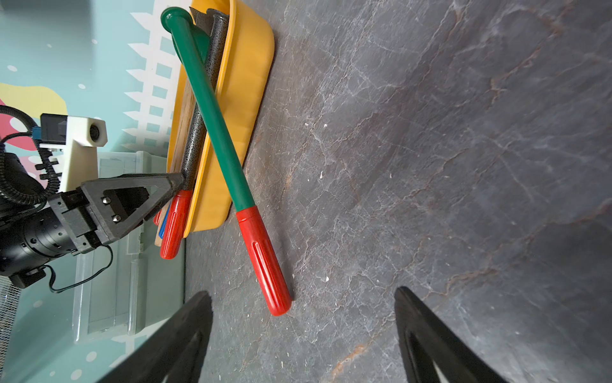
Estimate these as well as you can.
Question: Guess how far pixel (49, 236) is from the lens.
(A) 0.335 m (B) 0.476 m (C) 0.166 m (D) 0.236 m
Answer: (D)

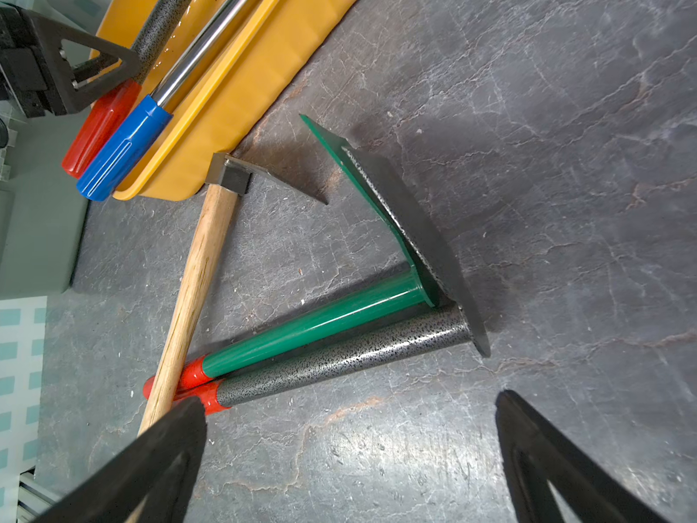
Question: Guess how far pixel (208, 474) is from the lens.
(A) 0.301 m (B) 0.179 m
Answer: (A)

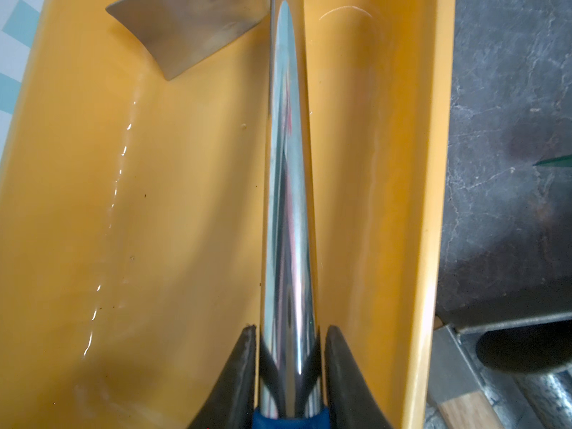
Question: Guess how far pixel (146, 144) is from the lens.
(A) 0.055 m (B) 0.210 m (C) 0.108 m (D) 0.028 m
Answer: (B)

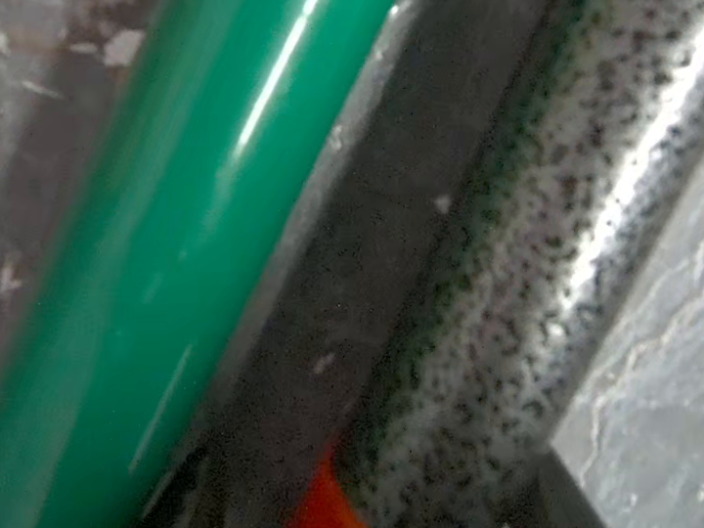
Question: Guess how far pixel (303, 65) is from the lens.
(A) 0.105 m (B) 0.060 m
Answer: (B)

